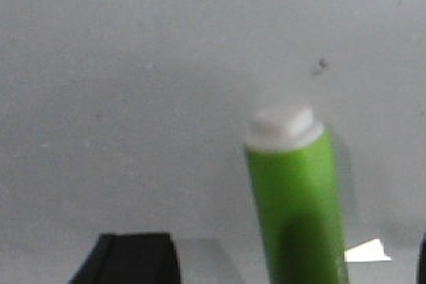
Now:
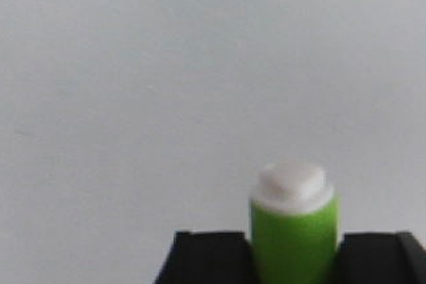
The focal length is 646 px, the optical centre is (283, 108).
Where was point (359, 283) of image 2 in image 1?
on the gripper
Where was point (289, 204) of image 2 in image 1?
moved
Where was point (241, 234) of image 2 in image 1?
on the gripper
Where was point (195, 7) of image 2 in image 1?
out of view
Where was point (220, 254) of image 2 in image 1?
on the gripper
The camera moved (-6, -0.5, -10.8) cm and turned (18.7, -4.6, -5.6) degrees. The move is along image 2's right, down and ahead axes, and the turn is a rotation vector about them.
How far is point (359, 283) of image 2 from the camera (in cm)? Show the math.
In image 1: it moves with the camera, so can't triangulate
Depth ≈ 10.0 cm
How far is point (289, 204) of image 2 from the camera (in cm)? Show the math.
In image 1: it moved, so can't triangulate
Depth ≈ 10.6 cm
